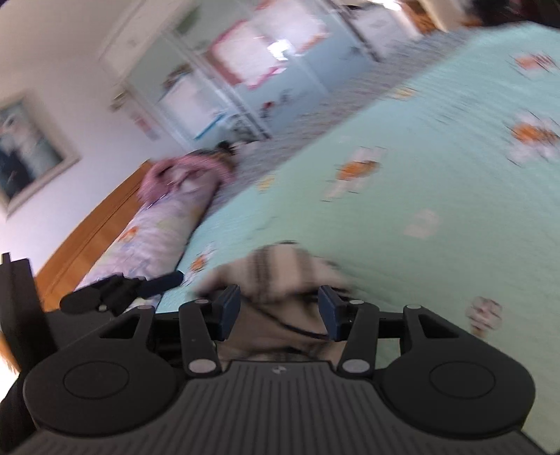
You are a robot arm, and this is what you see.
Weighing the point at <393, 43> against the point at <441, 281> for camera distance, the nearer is the point at <441, 281>.
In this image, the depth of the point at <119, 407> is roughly 3.7 centimetres.
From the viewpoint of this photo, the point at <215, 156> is 157.5 centimetres away.
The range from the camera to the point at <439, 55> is 72.6 centimetres.
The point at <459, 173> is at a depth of 33.0 centimetres.
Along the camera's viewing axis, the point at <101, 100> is 179.0 centimetres out.
